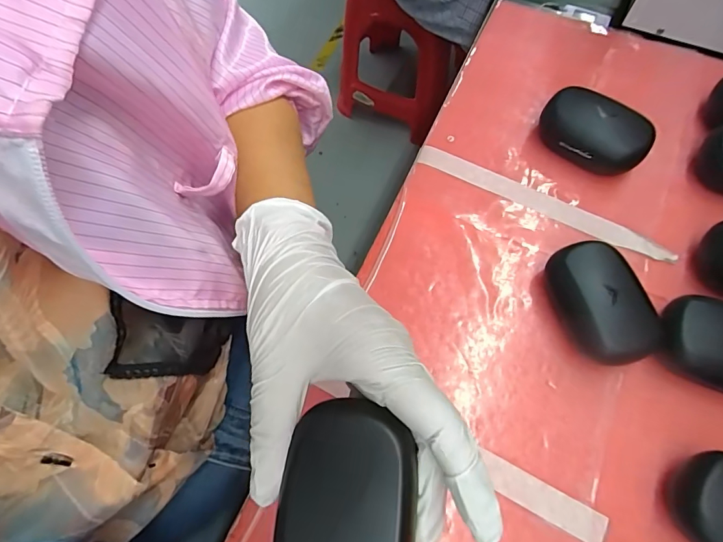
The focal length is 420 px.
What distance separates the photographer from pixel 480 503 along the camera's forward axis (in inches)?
6.31

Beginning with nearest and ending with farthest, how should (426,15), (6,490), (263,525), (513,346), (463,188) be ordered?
(6,490) < (263,525) < (513,346) < (463,188) < (426,15)

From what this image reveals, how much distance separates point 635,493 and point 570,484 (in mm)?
39

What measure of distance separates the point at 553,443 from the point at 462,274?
130 mm

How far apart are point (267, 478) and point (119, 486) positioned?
6.8cm

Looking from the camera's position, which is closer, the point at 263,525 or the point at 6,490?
the point at 6,490

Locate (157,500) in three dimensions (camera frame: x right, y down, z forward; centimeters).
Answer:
(-12.6, 14.2, 25.9)

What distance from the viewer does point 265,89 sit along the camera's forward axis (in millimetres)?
272

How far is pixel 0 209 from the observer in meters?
0.124

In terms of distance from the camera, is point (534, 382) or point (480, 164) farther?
point (480, 164)

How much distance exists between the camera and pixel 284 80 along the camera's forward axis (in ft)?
0.921

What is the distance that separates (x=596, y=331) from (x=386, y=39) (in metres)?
1.452

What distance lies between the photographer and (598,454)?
27.3 cm

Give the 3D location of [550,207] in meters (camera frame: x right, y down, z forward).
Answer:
(0.155, -0.052, 0.344)

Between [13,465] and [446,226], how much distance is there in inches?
11.53

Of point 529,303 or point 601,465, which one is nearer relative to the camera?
point 601,465

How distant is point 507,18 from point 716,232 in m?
0.292

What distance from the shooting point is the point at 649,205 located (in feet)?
1.117

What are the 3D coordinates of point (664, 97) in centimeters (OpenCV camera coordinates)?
(27.6, -15.9, 38.3)

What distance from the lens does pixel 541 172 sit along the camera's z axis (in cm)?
36.2

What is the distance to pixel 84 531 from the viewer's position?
180 millimetres

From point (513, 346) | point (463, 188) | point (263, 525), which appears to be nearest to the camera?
point (263, 525)

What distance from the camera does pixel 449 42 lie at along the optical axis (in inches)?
36.60
